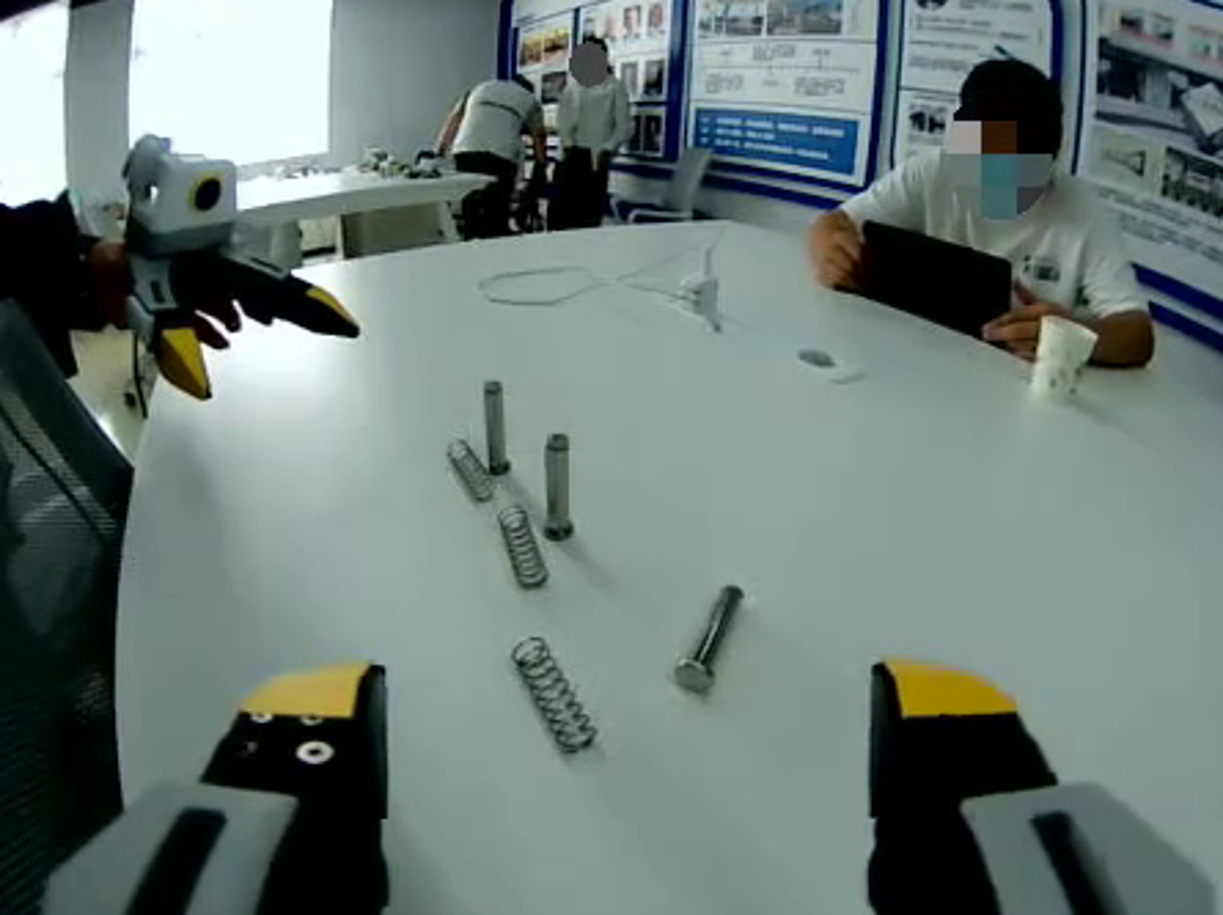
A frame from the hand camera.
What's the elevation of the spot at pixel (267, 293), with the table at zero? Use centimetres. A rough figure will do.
Its height is 11 centimeters.
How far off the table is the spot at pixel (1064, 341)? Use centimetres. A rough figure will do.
It's 7 centimeters up.
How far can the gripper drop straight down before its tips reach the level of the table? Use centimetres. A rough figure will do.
The drop is 9 centimeters.
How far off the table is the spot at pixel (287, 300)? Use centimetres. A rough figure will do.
Its height is 10 centimeters.
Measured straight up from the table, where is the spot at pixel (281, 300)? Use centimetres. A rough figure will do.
Its height is 10 centimeters.
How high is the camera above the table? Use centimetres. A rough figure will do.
The camera is at 20 centimeters.
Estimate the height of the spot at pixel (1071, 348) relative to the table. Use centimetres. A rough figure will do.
It's 6 centimeters up.
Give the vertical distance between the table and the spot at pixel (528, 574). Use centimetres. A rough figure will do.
Its height is 0 centimeters.
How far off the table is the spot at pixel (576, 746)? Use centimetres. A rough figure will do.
It's 0 centimeters up.
